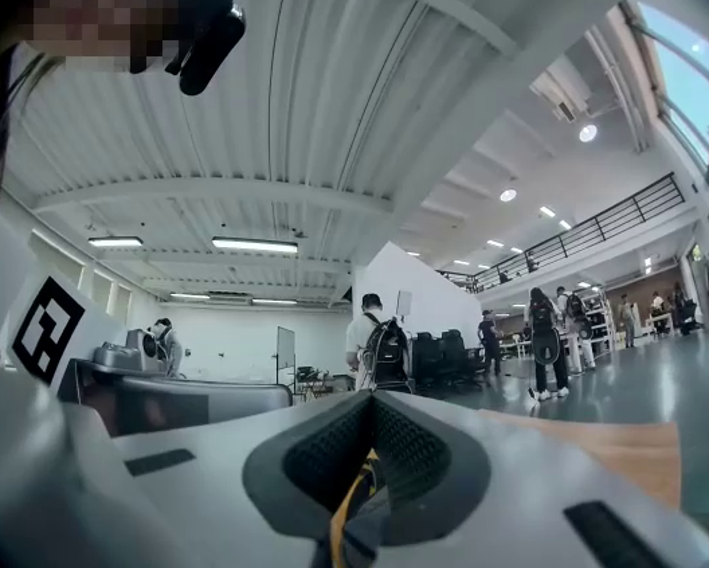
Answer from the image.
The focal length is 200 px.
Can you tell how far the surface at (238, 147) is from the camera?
Close to 162 centimetres.
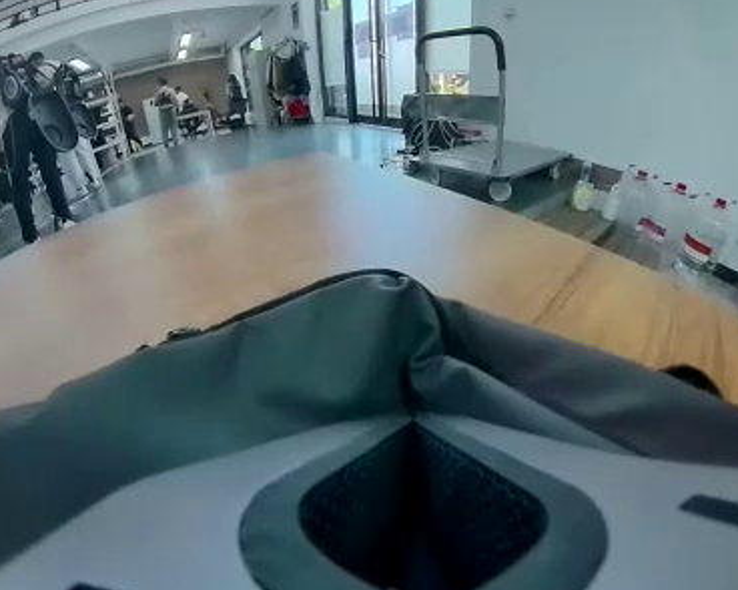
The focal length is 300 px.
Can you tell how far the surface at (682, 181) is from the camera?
Close to 127 centimetres.
